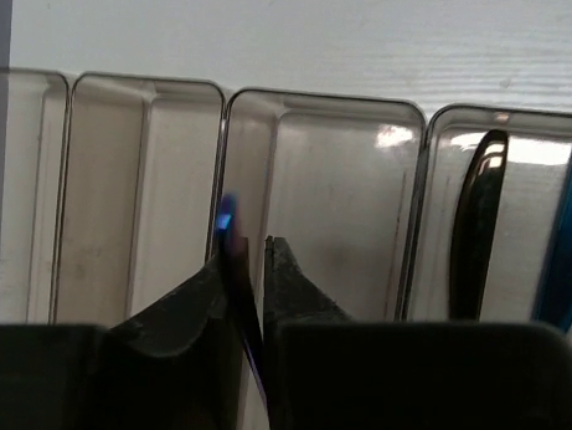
The surface at (459, 41) lies at roughly 220 mm from the camera.
For the surface at (367, 287) versus the surface at (72, 37), closer to the camera is the surface at (367, 287).
The camera sees the surface at (463, 113) at a depth of 220 mm.
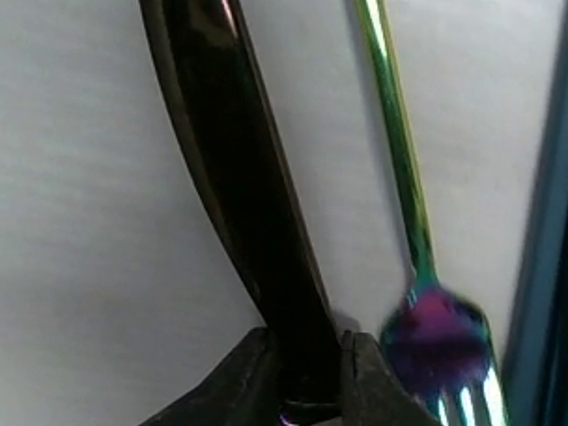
The surface at (180, 260) lies at roughly 140 mm from the camera.
For the surface at (241, 410) versus the surface at (482, 64), closer to the camera is the surface at (241, 410).
The camera sees the surface at (107, 116) at a depth of 130 mm.
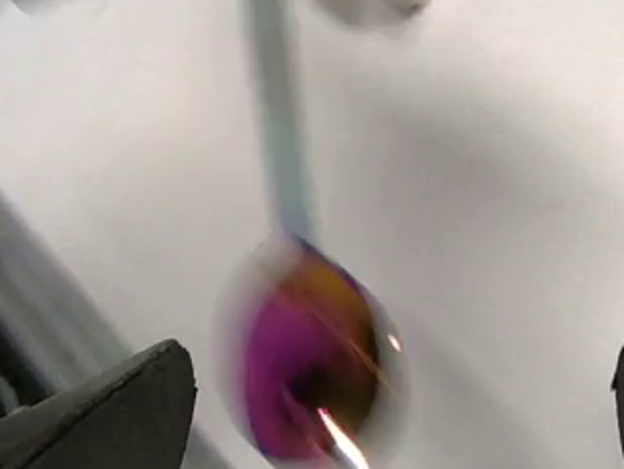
The surface at (202, 160) lies at roughly 441 mm from the camera.
For the surface at (33, 419) versus the surface at (536, 383), closer to the camera is the surface at (33, 419).
The camera sees the surface at (402, 387) at a depth of 359 mm.
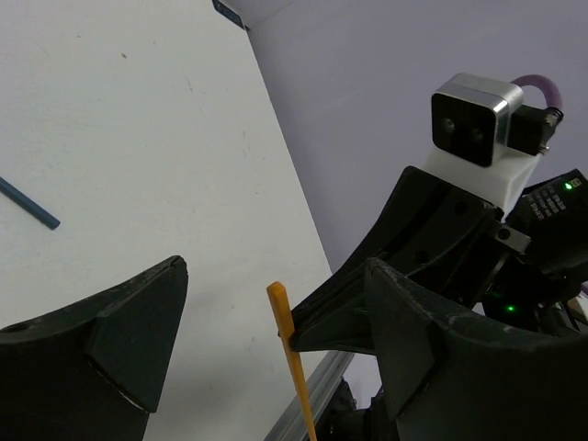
The surface at (565, 136) lies at roughly 617 mm from the camera.
For the surface at (142, 344) versus the surface at (19, 316), closer to the camera is the surface at (142, 344).
The camera sees the surface at (160, 265) at a depth of 130 mm.
